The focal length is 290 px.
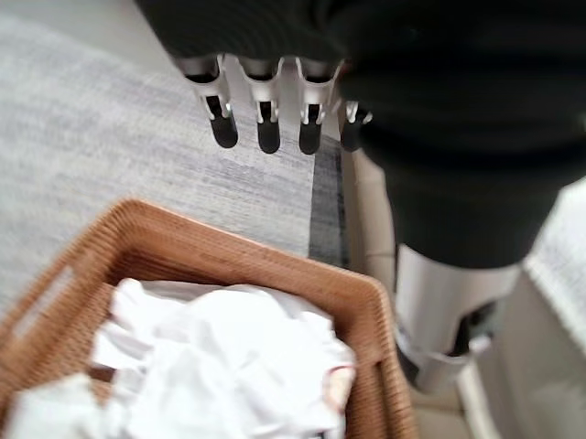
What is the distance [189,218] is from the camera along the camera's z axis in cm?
39.2

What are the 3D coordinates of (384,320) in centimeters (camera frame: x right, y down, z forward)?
(10.7, 11.0, 36.7)

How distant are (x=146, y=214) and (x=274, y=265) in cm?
19.0

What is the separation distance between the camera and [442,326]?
0.093m

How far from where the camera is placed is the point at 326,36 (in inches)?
2.44

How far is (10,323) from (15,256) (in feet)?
1.009

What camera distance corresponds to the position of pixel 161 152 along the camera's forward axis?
2.477 ft

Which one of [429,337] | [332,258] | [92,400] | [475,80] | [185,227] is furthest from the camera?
[332,258]

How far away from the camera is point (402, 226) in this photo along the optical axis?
8.4 cm

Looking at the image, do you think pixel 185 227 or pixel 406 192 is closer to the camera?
pixel 406 192

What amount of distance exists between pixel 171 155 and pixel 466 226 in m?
0.815

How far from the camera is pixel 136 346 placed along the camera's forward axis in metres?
0.308

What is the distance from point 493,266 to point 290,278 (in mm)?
359

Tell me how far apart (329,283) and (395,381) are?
0.510 feet

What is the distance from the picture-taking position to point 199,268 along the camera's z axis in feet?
1.417

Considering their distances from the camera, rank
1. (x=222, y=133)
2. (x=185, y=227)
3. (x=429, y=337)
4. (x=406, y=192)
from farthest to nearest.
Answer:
(x=185, y=227)
(x=222, y=133)
(x=429, y=337)
(x=406, y=192)

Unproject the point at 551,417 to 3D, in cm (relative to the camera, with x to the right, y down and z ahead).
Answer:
(23.7, 17.3, 26.7)

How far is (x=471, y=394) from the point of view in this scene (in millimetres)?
310

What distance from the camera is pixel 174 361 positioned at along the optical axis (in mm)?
286

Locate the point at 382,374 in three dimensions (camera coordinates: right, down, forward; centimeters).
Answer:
(9.5, 16.4, 33.5)

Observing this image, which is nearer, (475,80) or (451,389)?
(475,80)

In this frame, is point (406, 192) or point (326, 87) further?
point (326, 87)
